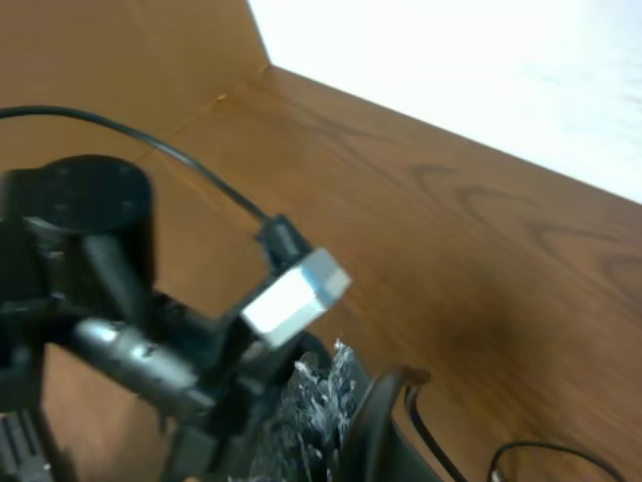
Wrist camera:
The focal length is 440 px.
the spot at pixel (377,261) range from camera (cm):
60.7
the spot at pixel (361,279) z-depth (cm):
59.7
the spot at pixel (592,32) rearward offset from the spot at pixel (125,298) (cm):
25.3
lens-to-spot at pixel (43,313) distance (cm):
20.6
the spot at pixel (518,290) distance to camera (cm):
52.7
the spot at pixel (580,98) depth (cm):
51.6
